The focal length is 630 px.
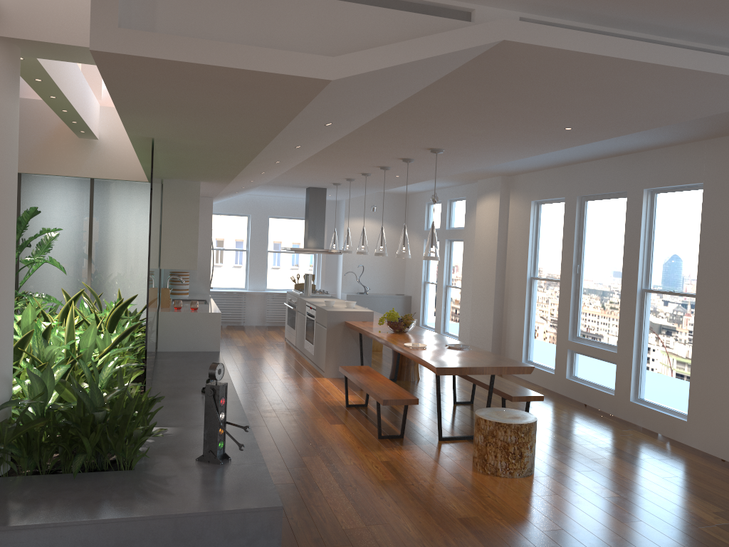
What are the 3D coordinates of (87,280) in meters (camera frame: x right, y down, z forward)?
(-3.22, 0.09, 7.33)

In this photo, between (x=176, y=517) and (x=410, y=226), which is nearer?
(x=176, y=517)

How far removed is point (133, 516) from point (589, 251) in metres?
5.80

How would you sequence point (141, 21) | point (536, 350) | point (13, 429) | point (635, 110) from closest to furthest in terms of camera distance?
point (141, 21)
point (13, 429)
point (635, 110)
point (536, 350)

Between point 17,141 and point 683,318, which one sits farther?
point 683,318

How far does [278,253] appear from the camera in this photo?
41.0ft

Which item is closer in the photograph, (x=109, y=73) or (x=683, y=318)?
(x=109, y=73)

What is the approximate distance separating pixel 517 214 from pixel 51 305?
5929mm

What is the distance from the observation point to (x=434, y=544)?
137 inches

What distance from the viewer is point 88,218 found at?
7.30 m

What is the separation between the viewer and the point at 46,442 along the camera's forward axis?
10.8 feet

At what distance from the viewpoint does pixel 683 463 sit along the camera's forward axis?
5113mm

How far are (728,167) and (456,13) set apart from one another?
3.67 metres

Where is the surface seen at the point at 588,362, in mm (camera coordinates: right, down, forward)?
(2528, 1009, 7127)

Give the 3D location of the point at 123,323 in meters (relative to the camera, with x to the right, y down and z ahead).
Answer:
(-2.27, 0.47, 5.94)

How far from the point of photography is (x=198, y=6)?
2434 millimetres

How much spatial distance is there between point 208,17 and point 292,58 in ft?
1.22

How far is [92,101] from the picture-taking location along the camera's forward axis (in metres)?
6.55

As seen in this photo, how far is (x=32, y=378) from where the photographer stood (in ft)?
11.1

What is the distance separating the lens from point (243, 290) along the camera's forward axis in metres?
12.3

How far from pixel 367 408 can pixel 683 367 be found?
300 centimetres

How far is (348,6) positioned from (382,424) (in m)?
4.08

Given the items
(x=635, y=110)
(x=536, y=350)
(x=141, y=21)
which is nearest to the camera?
(x=141, y=21)
